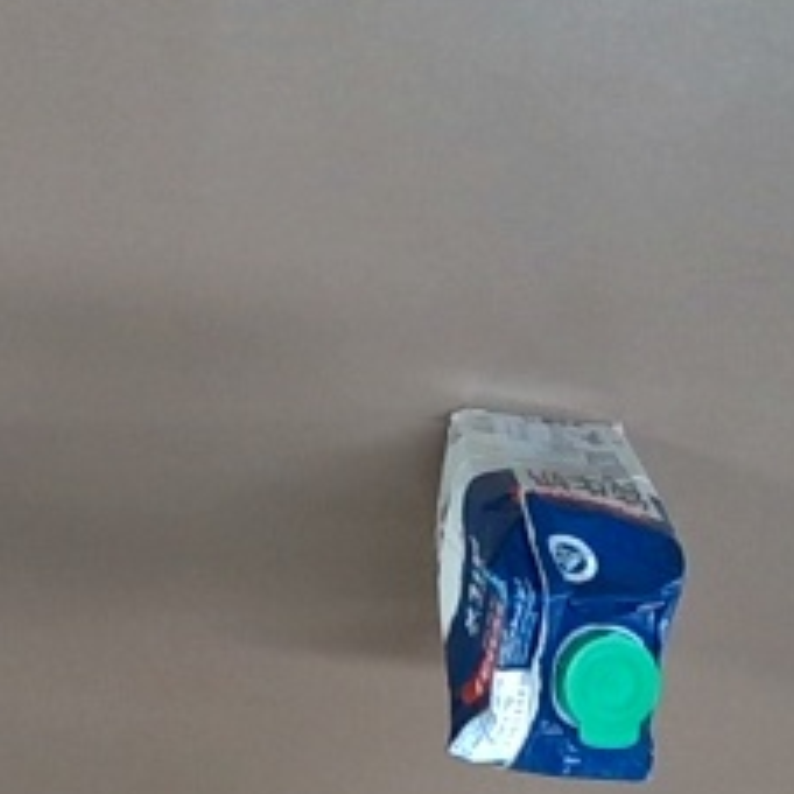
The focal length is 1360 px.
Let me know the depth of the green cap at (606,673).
Around 41.2 cm
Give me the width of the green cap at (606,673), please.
Around 3.3 cm
